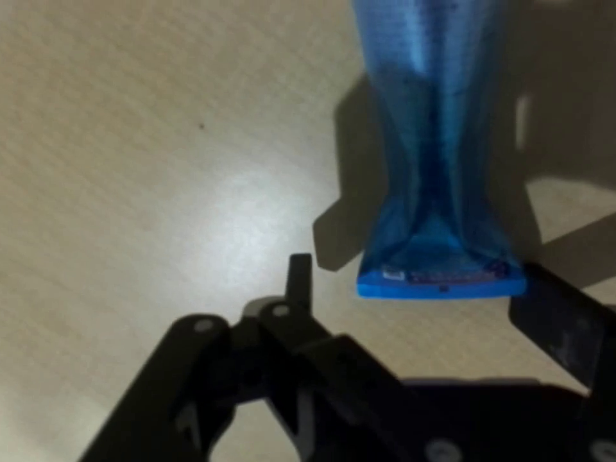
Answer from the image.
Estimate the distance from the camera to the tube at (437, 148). Around 12.0 cm.
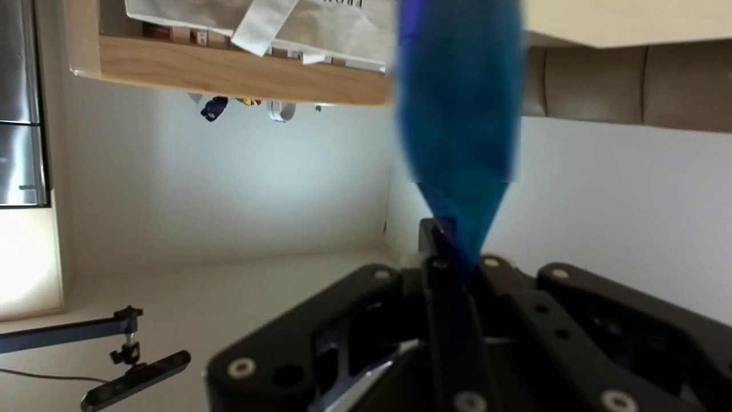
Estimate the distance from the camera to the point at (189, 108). Around 332.8 cm.
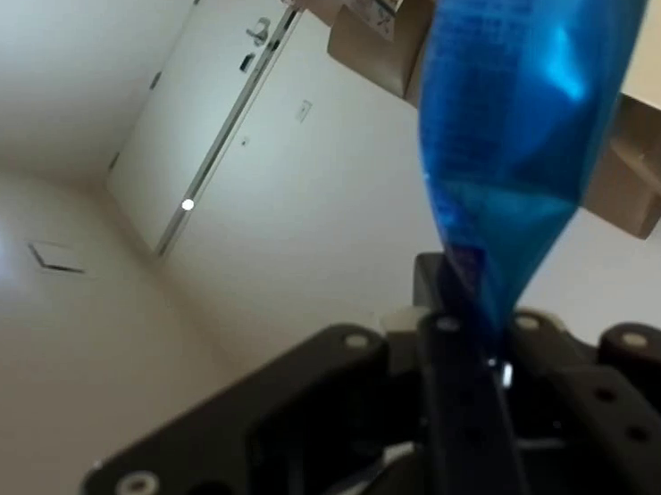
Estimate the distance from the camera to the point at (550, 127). Around 13.2 cm.
